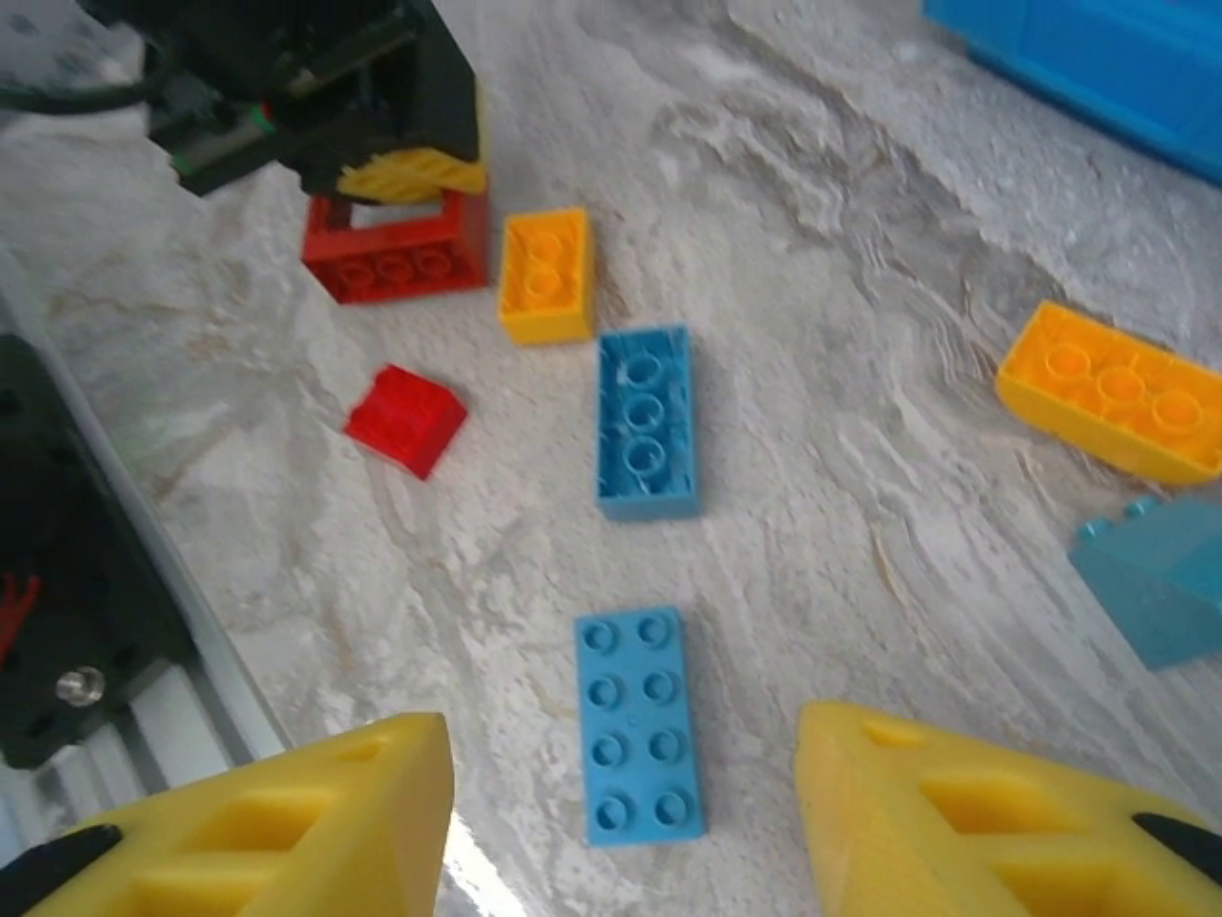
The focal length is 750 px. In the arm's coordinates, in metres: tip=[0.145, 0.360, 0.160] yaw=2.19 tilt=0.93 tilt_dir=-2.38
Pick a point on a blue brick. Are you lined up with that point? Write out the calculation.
Blue brick: pixel (636, 723)
Going straight down, the gripper lands at: (716, 796)
Gap right in the picture ≈ -0.020 m
Gap up in the picture ≈ 0.019 m
Picture right, in the arm's axes = (cos(yaw), sin(yaw)) = (cos(2.19), sin(2.19)) = (-0.580, 0.814)
Picture up, in the arm's axes = (-sin(yaw), cos(yaw)) = (-0.814, -0.580)
Move = gap right × picture right + gap up × picture up = -0.020 × (-0.580, 0.814) + 0.019 × (-0.814, -0.580) = (-0.004, -0.027) m
New position = tip + move = (0.145, 0.360) + (-0.004, -0.027) = (0.141, 0.333) m
Length of the move = √((-0.004)² + (-0.027)²) = 0.027 m
Lined up (within 0.02 m)? 0.027 ≥ 0.02, so no
